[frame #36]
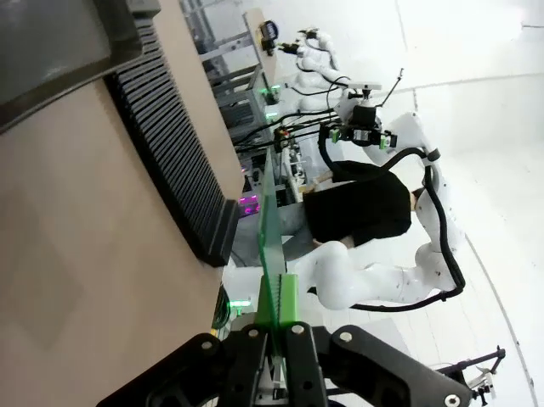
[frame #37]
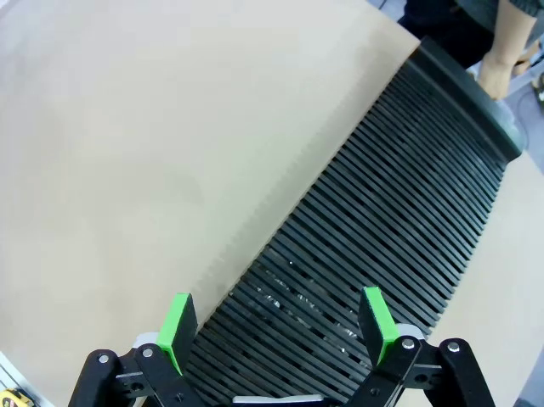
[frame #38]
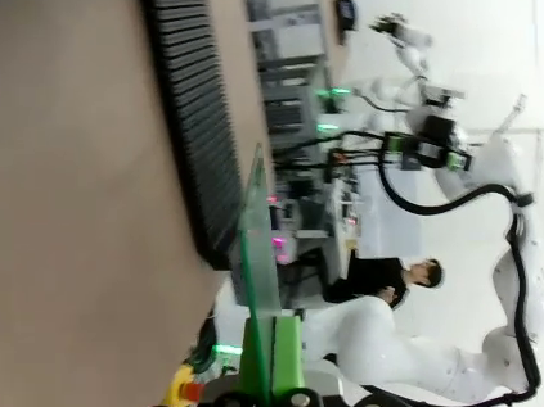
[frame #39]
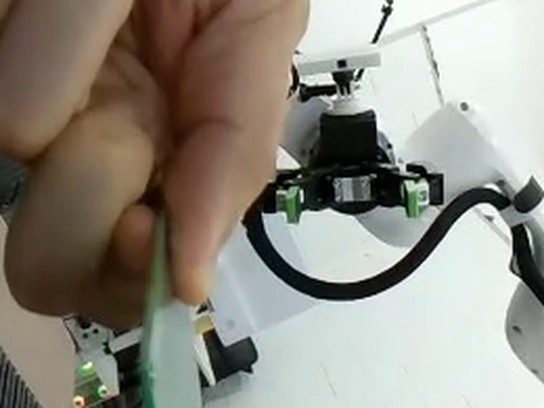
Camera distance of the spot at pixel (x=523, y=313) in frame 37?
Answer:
0.287 meters
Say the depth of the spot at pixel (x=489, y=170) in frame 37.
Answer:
0.288 meters
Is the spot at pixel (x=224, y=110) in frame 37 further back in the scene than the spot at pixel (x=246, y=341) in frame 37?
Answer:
yes
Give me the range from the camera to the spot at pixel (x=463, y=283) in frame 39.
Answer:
4.408 meters
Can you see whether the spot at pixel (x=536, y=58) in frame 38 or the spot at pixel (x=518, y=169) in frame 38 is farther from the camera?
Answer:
the spot at pixel (x=536, y=58) in frame 38
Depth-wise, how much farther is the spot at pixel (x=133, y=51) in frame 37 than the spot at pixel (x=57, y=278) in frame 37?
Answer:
0.037 meters
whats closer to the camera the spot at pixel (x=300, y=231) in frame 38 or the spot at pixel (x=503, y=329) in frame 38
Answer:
the spot at pixel (x=503, y=329) in frame 38
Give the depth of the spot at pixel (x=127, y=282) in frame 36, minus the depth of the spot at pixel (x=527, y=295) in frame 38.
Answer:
-0.450 meters
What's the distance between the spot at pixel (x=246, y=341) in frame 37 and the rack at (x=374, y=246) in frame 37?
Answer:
0.132 meters
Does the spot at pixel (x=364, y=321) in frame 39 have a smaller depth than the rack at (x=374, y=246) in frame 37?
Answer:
no
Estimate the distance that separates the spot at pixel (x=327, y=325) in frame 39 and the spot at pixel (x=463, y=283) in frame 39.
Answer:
0.854 meters
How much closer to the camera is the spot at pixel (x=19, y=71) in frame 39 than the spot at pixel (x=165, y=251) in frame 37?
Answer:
0.104 meters
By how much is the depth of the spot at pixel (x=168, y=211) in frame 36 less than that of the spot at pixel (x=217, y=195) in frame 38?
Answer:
0.210 meters
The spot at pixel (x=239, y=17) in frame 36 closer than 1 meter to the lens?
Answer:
no
